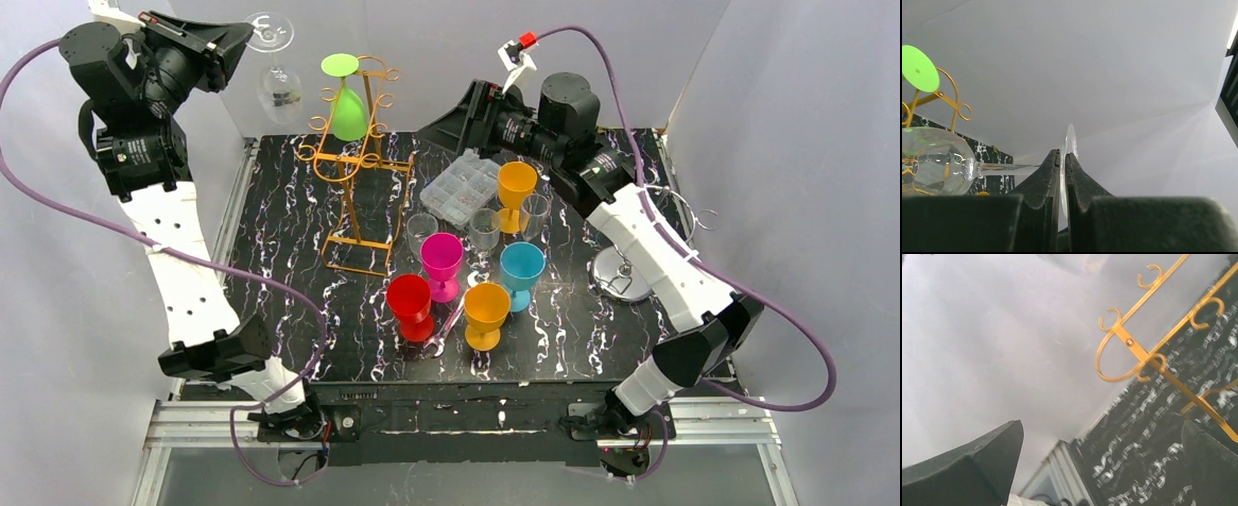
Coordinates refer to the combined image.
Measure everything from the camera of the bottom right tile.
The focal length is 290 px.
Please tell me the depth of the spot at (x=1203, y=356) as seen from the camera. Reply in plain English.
Seen from the camera, the spot at (x=1203, y=356) lies at a depth of 64.7 centimetres.
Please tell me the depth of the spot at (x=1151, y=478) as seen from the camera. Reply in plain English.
Seen from the camera, the spot at (x=1151, y=478) lies at a depth of 60.2 centimetres.
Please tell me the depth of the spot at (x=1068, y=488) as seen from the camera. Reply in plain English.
Seen from the camera, the spot at (x=1068, y=488) lies at a depth of 78.2 centimetres.
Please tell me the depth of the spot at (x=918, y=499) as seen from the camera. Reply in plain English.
Seen from the camera, the spot at (x=918, y=499) lies at a depth of 7.0 centimetres.
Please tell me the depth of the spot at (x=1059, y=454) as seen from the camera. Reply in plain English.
Seen from the camera, the spot at (x=1059, y=454) lies at a depth of 88.2 centimetres.
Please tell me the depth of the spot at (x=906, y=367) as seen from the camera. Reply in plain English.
Seen from the camera, the spot at (x=906, y=367) lies at a depth of 66.6 centimetres.
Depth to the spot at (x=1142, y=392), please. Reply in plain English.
Measured from the camera, the spot at (x=1142, y=392) is 74.1 centimetres away.
